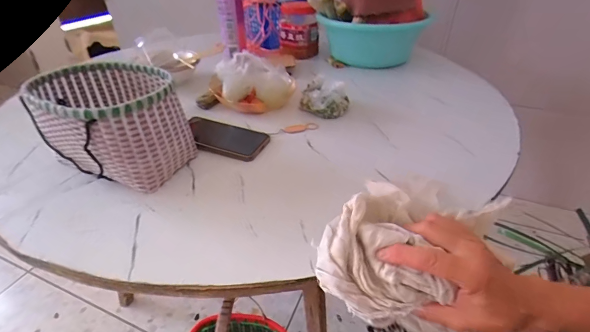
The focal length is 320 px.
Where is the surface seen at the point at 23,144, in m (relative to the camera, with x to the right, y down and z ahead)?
(-0.465, -0.037, 0.552)

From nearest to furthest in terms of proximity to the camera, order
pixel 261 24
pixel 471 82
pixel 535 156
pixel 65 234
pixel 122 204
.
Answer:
pixel 65 234 → pixel 122 204 → pixel 471 82 → pixel 261 24 → pixel 535 156

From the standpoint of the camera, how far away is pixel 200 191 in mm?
452

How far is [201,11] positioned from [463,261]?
2007 millimetres

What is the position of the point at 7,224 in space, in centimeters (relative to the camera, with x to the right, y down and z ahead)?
(-36.1, 7.3, 40.5)

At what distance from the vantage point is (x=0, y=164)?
510 mm

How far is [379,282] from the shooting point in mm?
312

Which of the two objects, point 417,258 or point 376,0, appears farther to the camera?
point 376,0

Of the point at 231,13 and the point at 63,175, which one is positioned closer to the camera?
the point at 63,175

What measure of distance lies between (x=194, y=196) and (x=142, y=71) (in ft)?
0.764

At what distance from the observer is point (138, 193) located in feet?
1.478

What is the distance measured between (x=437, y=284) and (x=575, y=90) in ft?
3.319

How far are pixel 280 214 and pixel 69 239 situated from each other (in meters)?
0.254

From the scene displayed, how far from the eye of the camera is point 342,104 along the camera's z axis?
24.72 inches

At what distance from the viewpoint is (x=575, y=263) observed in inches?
31.34

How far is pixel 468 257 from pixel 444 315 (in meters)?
0.061

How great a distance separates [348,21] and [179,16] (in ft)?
4.860

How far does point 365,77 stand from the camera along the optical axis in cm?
80.8

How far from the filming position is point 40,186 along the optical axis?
474mm

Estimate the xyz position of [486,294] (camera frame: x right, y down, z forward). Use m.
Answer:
(0.169, 0.113, 0.285)

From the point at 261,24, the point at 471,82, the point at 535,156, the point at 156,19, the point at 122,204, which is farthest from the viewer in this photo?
the point at 156,19

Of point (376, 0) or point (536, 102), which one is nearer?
point (376, 0)

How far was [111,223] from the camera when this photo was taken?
1.324 ft
